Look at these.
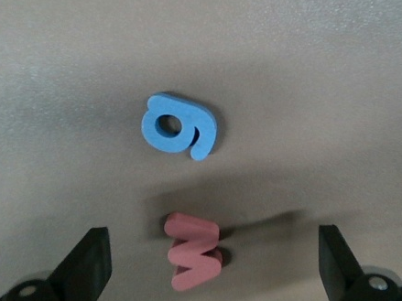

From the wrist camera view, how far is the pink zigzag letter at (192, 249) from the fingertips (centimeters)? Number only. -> 1.3
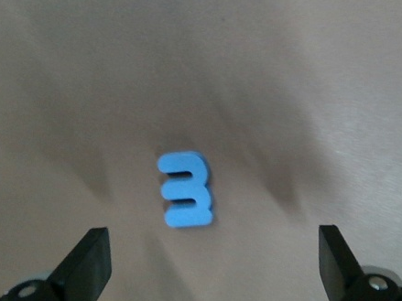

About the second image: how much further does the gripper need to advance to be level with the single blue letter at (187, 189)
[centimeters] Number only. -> 1.3
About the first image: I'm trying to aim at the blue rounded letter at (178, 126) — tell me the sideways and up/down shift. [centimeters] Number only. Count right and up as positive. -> [-1.6, +4.9]
